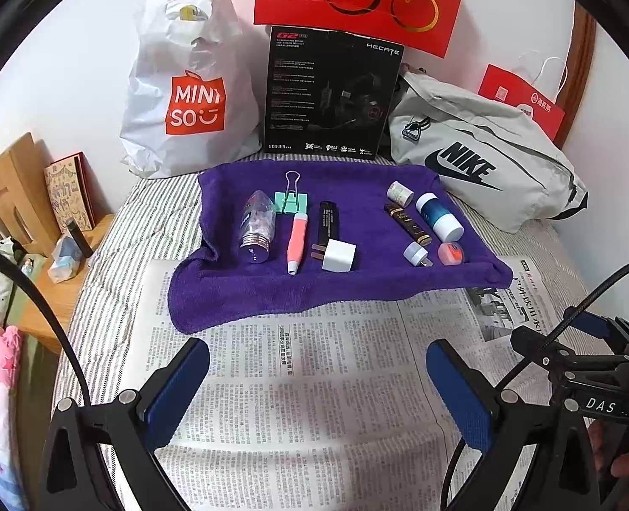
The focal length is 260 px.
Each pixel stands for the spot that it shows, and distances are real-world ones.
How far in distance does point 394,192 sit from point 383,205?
26 millimetres

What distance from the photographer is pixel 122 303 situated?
0.727ft

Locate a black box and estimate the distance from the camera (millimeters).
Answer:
[331, 95], 368 millimeters

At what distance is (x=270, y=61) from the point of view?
31.4 cm

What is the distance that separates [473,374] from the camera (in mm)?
73

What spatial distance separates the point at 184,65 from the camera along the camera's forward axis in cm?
22.9

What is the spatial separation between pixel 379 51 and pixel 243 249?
1.199 ft

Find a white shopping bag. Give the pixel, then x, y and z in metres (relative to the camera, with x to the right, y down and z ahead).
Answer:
(186, 82), at (-0.169, -0.231, 0.258)

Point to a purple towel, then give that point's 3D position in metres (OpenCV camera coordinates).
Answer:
[279,293], at (-0.031, 0.033, 0.224)

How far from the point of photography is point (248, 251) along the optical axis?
254mm

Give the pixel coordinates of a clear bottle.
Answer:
[259,230]

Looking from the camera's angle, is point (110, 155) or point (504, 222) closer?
point (504, 222)

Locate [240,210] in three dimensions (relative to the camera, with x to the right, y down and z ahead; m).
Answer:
(-0.095, -0.058, 0.321)

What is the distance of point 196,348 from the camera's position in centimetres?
9.4

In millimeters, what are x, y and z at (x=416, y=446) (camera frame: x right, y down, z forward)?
(82, 153, 156)

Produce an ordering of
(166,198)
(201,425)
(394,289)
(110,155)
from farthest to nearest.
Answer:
(110,155) > (166,198) > (394,289) > (201,425)

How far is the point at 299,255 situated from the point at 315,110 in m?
0.270

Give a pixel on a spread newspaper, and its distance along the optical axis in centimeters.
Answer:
(322, 396), 19.0 centimeters

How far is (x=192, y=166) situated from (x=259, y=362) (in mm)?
319

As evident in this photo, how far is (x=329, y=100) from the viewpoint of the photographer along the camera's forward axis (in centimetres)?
37.6

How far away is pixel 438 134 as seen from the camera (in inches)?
15.14

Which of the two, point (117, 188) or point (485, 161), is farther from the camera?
point (117, 188)
